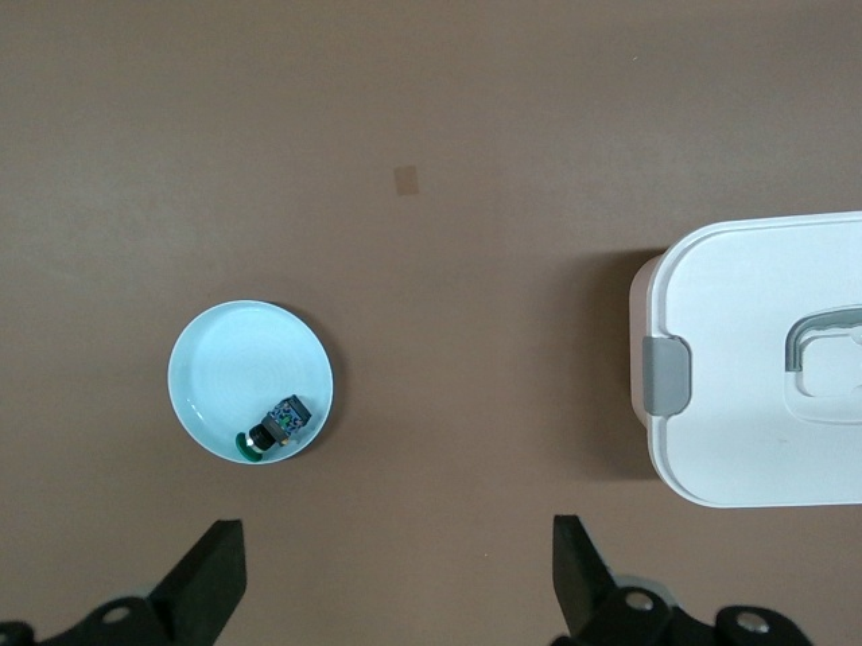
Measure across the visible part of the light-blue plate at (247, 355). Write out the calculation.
Physical size: about 18.3 cm
Edge pixels: (169, 382), (332, 382)
Apparent size = 332 - 169 = 163 px
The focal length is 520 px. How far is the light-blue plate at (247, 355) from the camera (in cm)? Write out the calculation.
Distance = focal length * physical size / apparent size = 520 * 18.3 / 163 = 58.4 cm
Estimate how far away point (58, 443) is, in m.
0.61
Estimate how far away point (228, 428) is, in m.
0.60
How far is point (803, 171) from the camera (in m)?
0.53
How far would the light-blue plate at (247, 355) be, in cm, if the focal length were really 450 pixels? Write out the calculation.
Distance = focal length * physical size / apparent size = 450 * 18.3 / 163 = 50.5 cm
